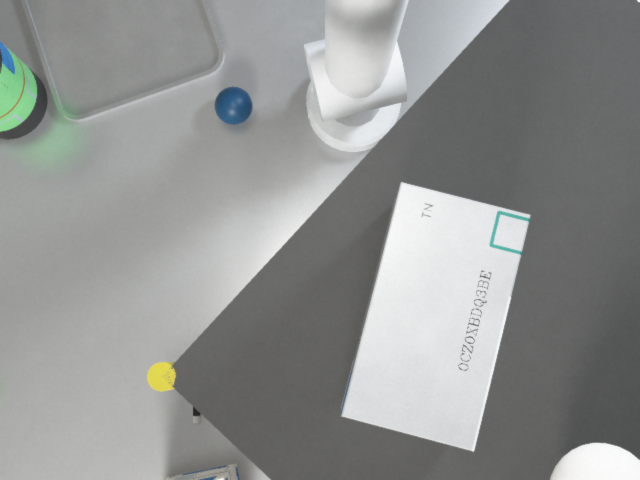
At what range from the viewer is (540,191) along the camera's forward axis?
23.21 inches

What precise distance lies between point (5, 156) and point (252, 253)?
1.005 ft

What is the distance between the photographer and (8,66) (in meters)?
1.011

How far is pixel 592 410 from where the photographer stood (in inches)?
22.61

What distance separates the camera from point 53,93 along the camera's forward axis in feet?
3.728

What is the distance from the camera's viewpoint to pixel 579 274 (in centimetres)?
58.3

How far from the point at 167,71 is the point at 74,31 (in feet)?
0.391

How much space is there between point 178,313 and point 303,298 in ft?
1.815

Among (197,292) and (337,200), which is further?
(197,292)

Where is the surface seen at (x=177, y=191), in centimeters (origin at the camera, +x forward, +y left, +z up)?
(113.1, 16.2, 5.5)

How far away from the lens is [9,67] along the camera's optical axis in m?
1.014

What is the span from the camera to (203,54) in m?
1.146

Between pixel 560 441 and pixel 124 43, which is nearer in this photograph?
pixel 560 441

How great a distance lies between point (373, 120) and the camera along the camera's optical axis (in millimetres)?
1101

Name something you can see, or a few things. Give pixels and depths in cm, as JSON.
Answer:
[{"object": "ball", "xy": [233, 105], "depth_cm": 109.8}]

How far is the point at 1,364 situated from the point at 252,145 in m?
0.374

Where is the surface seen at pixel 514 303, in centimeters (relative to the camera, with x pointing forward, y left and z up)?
(58.2, -11.4, -3.7)
